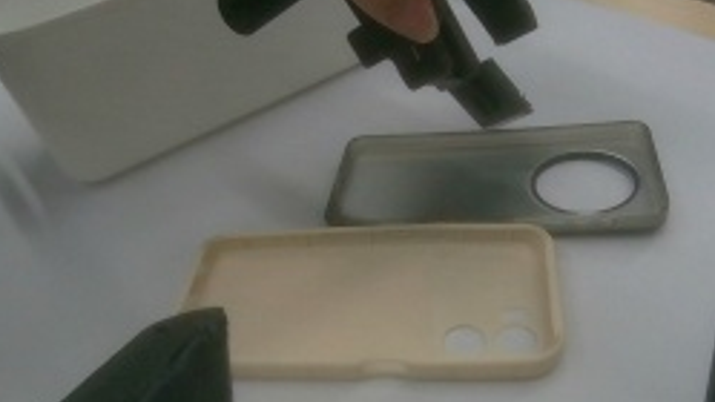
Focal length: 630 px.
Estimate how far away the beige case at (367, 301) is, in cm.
28.4
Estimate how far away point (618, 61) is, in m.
0.40
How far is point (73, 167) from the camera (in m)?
0.35
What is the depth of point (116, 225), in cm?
33.5
